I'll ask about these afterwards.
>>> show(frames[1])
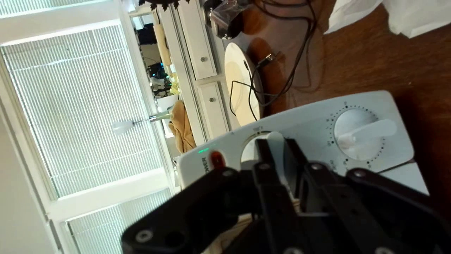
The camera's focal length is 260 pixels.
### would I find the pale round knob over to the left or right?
right

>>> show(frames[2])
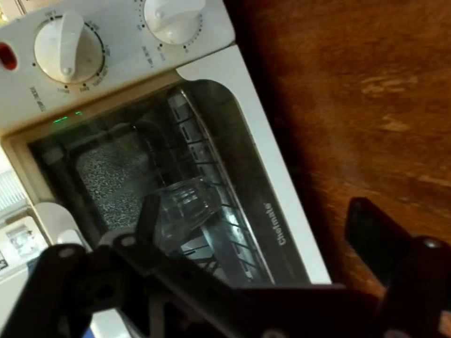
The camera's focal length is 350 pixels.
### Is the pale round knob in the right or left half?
left

